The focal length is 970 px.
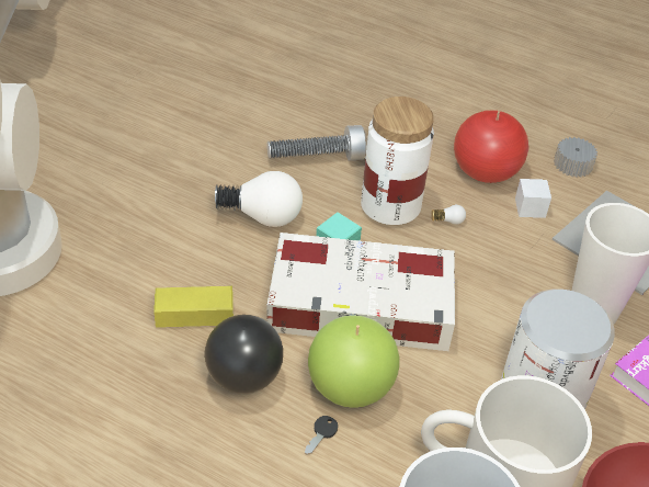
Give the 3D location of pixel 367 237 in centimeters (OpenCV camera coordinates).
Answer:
(4.4, -0.6, 97.6)

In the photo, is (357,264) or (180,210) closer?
(357,264)

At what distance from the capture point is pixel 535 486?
0.707 m

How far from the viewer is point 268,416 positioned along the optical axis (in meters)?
0.820

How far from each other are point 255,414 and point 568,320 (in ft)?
0.883

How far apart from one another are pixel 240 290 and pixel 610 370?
34.6 cm

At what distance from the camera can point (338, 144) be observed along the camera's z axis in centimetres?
103.9

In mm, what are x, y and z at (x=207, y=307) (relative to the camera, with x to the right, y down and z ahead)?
(-104, 57, 868)

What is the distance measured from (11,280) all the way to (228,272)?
0.199m

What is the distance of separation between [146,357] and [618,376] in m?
0.419

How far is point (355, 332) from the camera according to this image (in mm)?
794

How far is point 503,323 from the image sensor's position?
90.7 centimetres

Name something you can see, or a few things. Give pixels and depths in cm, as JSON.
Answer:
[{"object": "cube", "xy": [533, 197], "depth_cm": 99.1}, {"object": "box", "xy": [363, 289], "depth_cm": 87.4}, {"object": "jar", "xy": [397, 160], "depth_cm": 92.2}, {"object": "bulb", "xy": [450, 214], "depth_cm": 98.4}]

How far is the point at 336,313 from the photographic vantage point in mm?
856

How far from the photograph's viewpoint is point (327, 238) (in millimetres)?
916

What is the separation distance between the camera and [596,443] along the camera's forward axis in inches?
32.23
